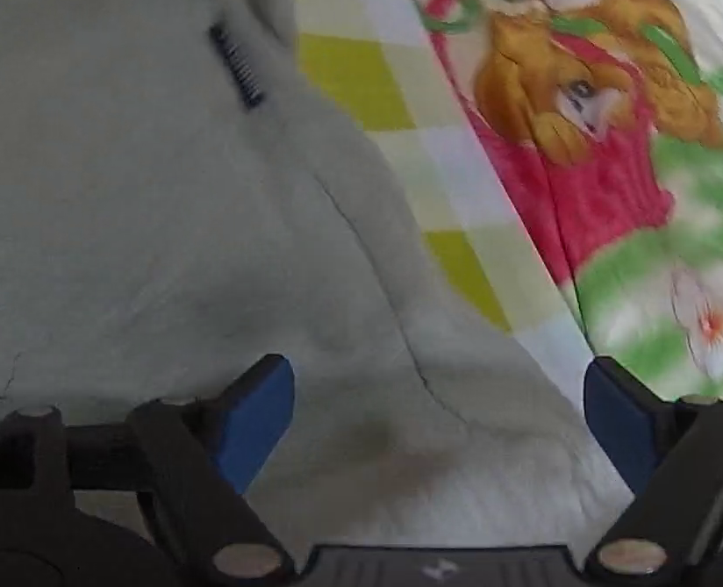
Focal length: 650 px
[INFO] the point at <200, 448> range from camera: 8.1 cm.
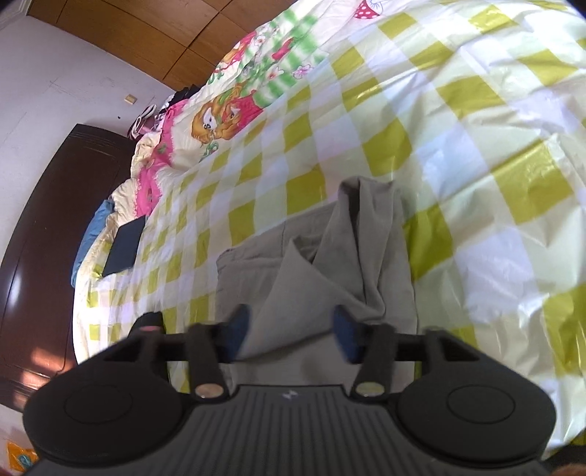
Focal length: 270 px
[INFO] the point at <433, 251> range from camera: 19.4 cm.
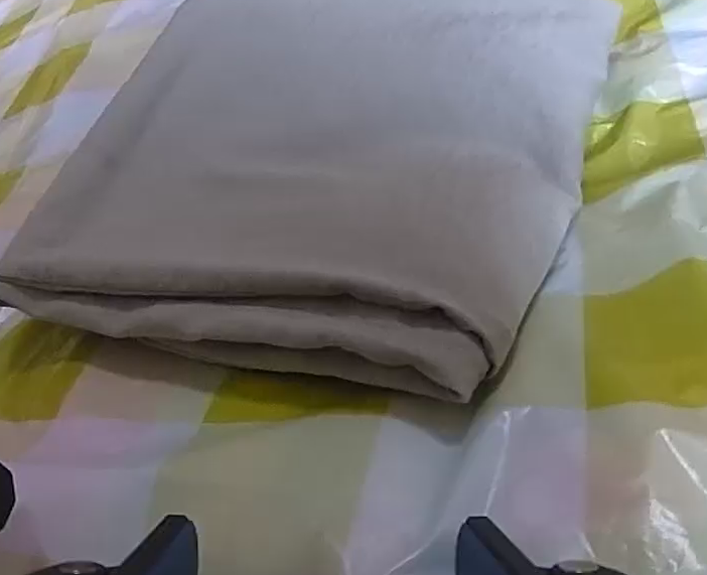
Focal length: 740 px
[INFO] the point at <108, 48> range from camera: 42.5 cm.
